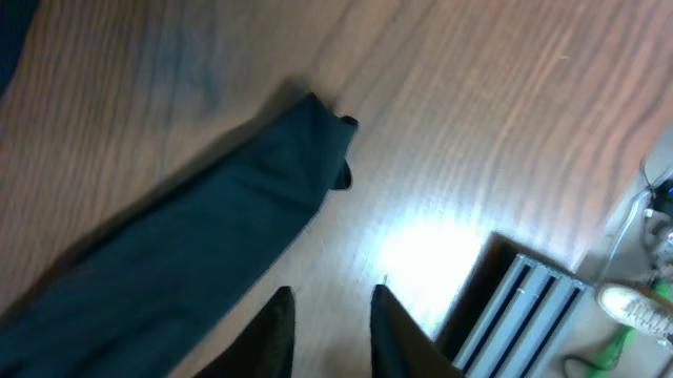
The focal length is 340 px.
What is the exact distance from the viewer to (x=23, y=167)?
0.206 metres

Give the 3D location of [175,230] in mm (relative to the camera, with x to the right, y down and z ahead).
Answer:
(-101, 28, 218)

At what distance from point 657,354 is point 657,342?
43mm

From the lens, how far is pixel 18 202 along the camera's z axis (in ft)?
0.687

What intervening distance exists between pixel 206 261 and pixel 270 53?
0.454 feet

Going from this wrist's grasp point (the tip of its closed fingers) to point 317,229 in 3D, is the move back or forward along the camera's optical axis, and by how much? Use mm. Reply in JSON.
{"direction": "forward", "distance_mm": 129}

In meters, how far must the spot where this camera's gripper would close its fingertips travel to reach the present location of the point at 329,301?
0.146

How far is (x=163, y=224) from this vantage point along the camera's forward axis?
217 mm

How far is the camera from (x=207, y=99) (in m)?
0.205

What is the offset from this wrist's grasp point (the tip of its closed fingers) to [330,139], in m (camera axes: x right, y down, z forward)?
(-0.001, -0.065, 0.117)

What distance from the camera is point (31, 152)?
20.5 cm

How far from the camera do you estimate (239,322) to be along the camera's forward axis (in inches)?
9.16

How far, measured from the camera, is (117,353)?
23.1cm

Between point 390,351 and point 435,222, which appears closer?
point 390,351

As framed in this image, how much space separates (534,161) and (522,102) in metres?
0.040

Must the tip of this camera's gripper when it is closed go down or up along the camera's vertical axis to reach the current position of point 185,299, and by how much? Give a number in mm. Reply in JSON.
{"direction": "down", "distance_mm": 40}

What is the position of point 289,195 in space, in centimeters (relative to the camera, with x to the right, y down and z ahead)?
(-2.8, 0.5, 21.8)

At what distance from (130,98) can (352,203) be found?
0.149 meters

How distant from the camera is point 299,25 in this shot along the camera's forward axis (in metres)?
0.200

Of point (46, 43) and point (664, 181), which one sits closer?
point (46, 43)

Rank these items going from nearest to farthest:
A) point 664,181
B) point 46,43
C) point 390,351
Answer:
point 390,351 → point 46,43 → point 664,181

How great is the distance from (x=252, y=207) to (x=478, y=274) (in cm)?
16.1

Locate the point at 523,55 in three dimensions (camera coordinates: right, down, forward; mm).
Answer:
(118, -82, 211)

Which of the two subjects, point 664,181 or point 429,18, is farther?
point 664,181

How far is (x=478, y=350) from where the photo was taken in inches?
9.09

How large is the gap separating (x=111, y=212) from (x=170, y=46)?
0.358ft

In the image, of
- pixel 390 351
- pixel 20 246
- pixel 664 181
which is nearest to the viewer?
pixel 390 351
